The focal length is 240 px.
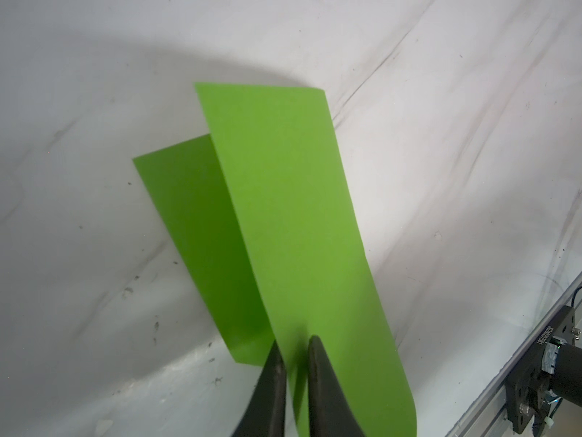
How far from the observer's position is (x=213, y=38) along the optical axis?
111 millimetres

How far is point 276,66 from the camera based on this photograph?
0.412 ft

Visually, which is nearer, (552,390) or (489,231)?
(489,231)

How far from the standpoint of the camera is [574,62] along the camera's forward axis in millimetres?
327

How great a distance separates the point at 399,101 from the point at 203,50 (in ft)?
0.430

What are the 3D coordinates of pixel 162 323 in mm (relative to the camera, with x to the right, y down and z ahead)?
(-57, 43, 111)

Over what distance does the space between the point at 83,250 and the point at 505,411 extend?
433 millimetres

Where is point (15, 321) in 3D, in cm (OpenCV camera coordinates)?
(-9.7, 3.4, 9.0)

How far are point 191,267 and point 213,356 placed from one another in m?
0.044

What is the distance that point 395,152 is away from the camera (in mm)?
171

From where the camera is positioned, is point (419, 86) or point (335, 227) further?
point (419, 86)

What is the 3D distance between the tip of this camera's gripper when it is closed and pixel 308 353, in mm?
7

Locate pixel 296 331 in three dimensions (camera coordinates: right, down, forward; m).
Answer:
(0.002, 0.038, 0.091)

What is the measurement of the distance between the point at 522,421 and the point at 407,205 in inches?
12.53

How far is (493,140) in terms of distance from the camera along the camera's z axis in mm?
235

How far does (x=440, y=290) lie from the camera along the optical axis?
208 mm

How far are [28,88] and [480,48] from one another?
1.022 feet

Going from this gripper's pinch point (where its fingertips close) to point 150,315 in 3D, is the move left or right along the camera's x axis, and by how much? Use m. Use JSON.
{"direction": "left", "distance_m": 0.063}

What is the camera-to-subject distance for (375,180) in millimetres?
164

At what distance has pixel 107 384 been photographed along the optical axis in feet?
0.340

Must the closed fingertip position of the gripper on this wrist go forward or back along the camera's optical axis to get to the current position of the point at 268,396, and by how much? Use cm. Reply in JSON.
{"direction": "back", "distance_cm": 2.8}

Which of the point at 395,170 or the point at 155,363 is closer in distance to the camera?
the point at 155,363

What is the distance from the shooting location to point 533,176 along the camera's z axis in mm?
284

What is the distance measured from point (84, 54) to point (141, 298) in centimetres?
9.1

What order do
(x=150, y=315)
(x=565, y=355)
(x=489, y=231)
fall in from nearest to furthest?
1. (x=150, y=315)
2. (x=489, y=231)
3. (x=565, y=355)

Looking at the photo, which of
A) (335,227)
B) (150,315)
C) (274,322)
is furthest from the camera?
(335,227)

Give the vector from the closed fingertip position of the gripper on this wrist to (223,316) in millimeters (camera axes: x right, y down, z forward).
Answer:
(-34, -4, 26)
